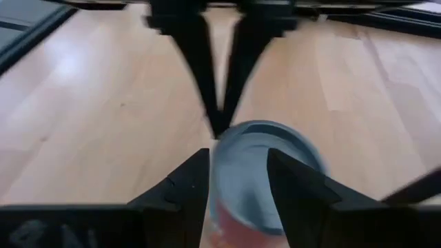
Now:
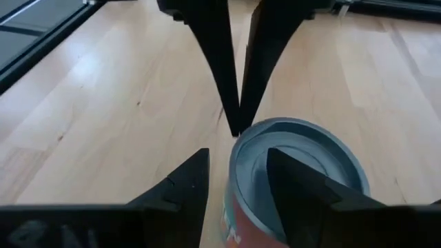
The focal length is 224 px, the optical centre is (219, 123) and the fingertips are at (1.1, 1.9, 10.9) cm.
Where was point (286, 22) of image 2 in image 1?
[260, 37]
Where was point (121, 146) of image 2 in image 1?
[105, 148]
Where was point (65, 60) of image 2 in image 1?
[49, 59]
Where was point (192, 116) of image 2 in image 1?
[174, 119]
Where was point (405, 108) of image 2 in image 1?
[374, 112]
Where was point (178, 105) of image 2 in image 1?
[161, 108]
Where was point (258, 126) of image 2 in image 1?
[236, 128]
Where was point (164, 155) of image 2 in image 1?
[147, 157]
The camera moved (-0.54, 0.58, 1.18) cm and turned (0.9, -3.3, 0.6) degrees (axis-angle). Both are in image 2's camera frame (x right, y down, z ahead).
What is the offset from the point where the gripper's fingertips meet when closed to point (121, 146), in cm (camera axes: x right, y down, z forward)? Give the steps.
Same point in image 1: (105, 148)
Lens distortion: small
Corrected for the turn = (105, 148) rotated by (-0.9, 3.3, -0.6) degrees = (121, 152)
Parallax in y = 152 - 146 = 6 px, too small to triangulate
Depth ~ 19.6 cm
Right of the camera = (x - centre x) * depth / focal length = (121 - 219) * 19.6 / 224 = -8.6 cm
Down from the camera = (y - centre y) * depth / focal length = (146 - 123) * 19.6 / 224 = 2.0 cm
From the fingertips = (right, down, depth) - fingertips = (-8.6, 2.0, 19.6) - (1.1, 1.9, 10.9) = (-9.7, 0.1, 8.7) cm
Would the fingertips close on that exact spot? no
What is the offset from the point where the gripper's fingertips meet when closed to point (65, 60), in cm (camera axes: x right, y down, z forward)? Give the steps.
Same point in image 1: (49, 59)
Lens distortion: small
Corrected for the turn = (49, 59) rotated by (-0.9, 3.3, -0.6) degrees = (69, 67)
Parallax in y = 67 - 60 = 7 px, too small to triangulate
Depth ~ 26.7 cm
Right of the camera ~ -18.6 cm
Down from the camera ~ -7.5 cm
From the fingertips = (right, down, depth) - fingertips = (-18.6, -7.5, 26.7) - (1.1, 1.9, 10.9) = (-19.7, -9.4, 15.8) cm
Would the fingertips close on that exact spot? no
